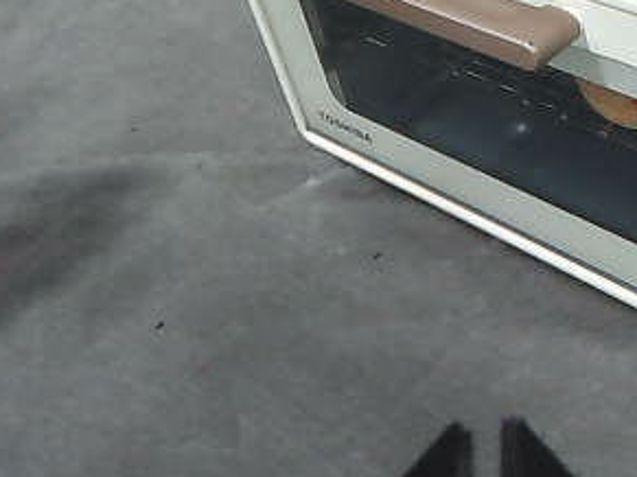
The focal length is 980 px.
**Question:** The spot at 292,436 or the spot at 114,189, which one's closer?
**Answer:** The spot at 292,436 is nearer the lens.

**Question:** The spot at 224,222 or the spot at 526,169, which one's closer?
**Answer:** The spot at 526,169 is nearer the lens.

**Question:** Give the depth of the spot at 7,320 relative to the camera. [inches]
**Answer:** It's roughly 23.1 inches from the lens.

**Question:** Camera-to-spot at 263,235 range? [inches]
**Answer:** Depth: 22.9 inches.

**Question:** From the viewpoint of this shot, is the spot at 191,346 under 10 inches away?
**Answer:** No

